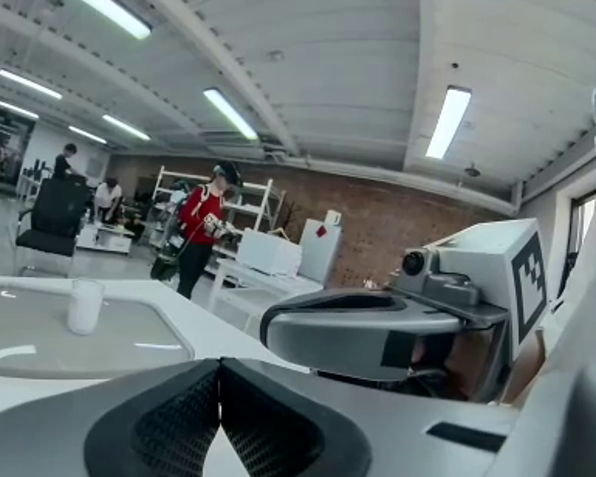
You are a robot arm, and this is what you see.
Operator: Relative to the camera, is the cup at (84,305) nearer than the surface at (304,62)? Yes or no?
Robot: yes
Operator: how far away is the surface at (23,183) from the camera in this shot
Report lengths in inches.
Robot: It's 121.0 in away.
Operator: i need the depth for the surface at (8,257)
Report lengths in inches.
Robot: It's about 49.8 in away.
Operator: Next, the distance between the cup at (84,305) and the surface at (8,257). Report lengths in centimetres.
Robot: My estimate is 287.1 cm.
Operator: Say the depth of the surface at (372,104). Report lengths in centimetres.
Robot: Close to 282.4 cm.
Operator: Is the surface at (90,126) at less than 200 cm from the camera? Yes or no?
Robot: no
